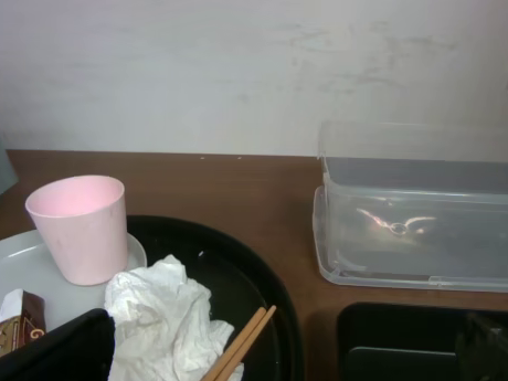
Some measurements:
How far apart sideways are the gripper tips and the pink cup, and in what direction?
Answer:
The side-to-side move that centers the gripper on the pink cup is 6.6 inches to the left.
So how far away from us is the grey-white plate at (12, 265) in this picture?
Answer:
From where the picture was taken, the grey-white plate is about 13.9 inches away.
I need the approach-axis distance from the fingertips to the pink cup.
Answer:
The forward distance from the fingertips along the gripper's axis to the pink cup is 7.4 inches.
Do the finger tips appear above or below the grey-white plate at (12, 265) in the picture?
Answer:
The finger tips appear below the grey-white plate at (12, 265) in the picture.
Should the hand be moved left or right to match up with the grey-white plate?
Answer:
The grey-white plate is positioned to the gripper's left.
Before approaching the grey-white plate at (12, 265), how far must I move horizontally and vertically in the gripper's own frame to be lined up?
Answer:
In the gripper frame, pointing the fingers straight at the grey-white plate at (12, 265) calls for a shift of 10.7 inches to the left and 5.4 inches down.
